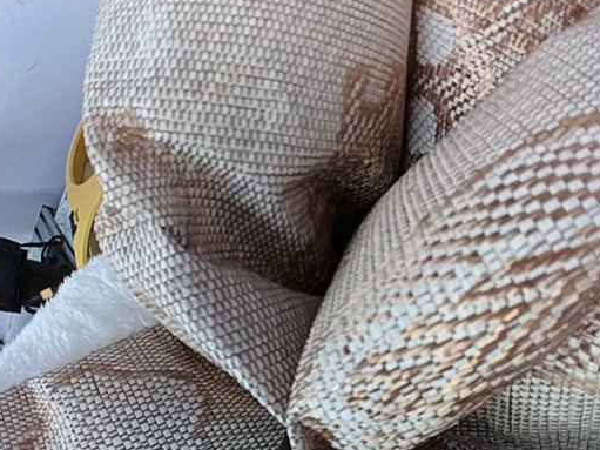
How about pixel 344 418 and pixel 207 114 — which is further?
pixel 207 114

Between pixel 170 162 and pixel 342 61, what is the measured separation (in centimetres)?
4.5

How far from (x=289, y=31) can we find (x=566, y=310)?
0.07m

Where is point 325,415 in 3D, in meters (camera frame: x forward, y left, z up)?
(0.063, -0.004, -0.033)

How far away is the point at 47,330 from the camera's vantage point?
0.345ft

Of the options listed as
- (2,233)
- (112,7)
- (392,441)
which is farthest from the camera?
(2,233)

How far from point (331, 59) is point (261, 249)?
0.05 m

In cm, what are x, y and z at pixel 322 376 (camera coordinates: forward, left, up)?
(6.5, -0.4, -2.6)

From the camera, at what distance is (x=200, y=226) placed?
0.09 metres

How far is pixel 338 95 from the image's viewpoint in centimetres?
8.8

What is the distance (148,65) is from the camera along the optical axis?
80 mm

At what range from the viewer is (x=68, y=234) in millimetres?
534

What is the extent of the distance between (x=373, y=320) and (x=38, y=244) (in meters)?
0.70

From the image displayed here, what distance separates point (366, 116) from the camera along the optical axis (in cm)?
9.3

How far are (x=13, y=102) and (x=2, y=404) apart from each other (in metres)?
0.62

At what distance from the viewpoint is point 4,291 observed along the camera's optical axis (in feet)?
1.24

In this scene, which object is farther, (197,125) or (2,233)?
(2,233)

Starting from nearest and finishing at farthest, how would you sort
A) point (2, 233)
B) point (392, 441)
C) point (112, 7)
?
point (392, 441)
point (112, 7)
point (2, 233)

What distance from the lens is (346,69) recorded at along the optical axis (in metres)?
0.09

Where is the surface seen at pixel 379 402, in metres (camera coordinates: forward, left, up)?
(0.058, -0.012, -0.028)

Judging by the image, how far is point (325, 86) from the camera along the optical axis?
0.282ft

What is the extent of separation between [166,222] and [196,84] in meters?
0.03
